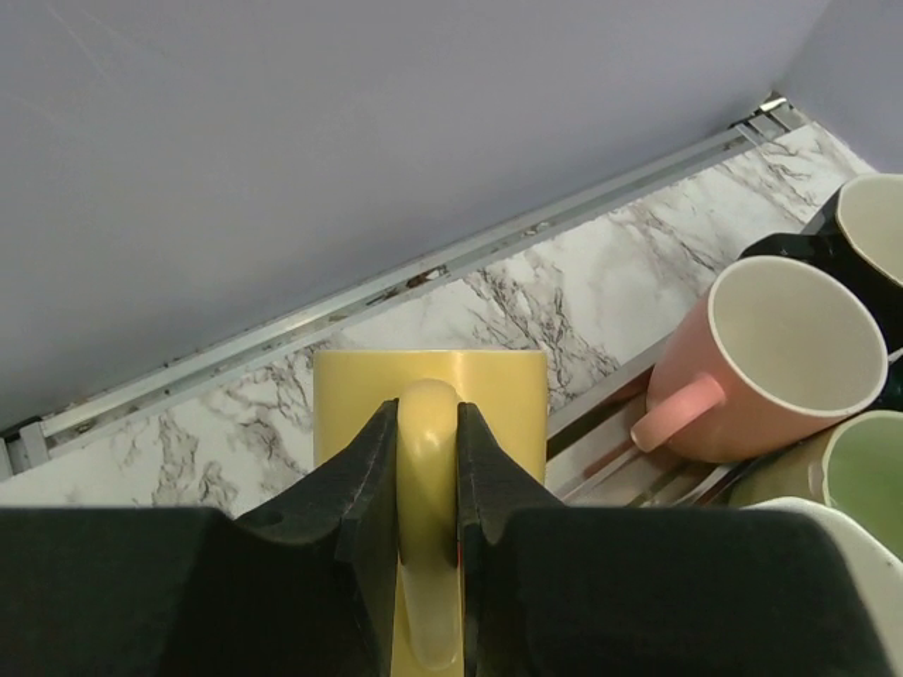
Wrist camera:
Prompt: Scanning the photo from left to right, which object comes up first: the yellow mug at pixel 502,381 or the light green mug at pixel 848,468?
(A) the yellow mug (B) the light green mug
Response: A

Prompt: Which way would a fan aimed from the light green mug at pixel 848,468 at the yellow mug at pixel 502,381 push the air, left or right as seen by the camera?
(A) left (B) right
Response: A

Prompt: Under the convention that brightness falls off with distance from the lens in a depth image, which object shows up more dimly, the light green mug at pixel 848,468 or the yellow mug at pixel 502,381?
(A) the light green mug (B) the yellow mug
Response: A

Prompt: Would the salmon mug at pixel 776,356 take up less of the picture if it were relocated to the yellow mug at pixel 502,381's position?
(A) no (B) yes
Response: A

